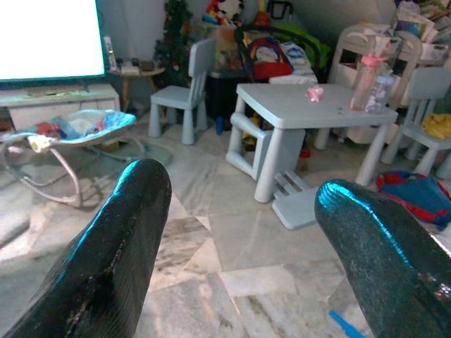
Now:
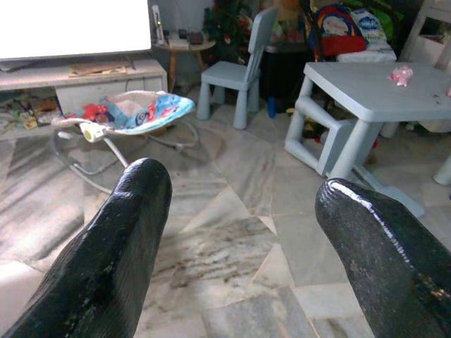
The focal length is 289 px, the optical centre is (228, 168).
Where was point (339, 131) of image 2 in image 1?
[264, 139]
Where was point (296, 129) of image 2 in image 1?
[234, 142]
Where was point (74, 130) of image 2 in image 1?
[24, 144]
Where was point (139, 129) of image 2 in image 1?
[82, 139]
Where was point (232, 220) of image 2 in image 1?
[171, 220]
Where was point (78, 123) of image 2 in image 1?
[27, 136]
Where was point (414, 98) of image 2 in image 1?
[323, 110]
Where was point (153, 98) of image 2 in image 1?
[101, 115]
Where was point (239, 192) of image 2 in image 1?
[180, 197]
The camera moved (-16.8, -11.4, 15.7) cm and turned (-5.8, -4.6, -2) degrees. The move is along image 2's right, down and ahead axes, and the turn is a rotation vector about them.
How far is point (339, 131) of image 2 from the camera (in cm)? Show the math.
Match in image 1: (264, 139)
Lens distortion: small
Without the rotation = (264, 139) rotated by (5.8, 4.6, 2) degrees = (290, 110)
Disparity in x = 290 − 339 = -49 px
Pixels from centre = 290 − 228 = 62 px
Depth = (focal length × move right − pixels from centre × move ahead) ÷ disparity = (289 × (-16.8) − 62 × 15.7) ÷ (-49) = (-4855.2 − 973.4) ÷ (-49) = -5828.6 ÷ (-49) = 119.0 cm
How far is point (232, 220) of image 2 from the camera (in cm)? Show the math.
Match in image 1: (171, 220)
Lens distortion: small
Without the rotation = (171, 220) rotated by (5.8, 4.6, 2) degrees = (194, 188)
Disparity in x = 194 − 232 = -38 px
Pixels from centre = 194 − 228 = -34 px
Depth = (focal length × move right − pixels from centre × move ahead) ÷ disparity = (289 × (-16.8) − (-34) × 15.7) ÷ (-38) = (-4855.2 − (-533.8)) ÷ (-38) = -4321.4 ÷ (-38) = 113.7 cm
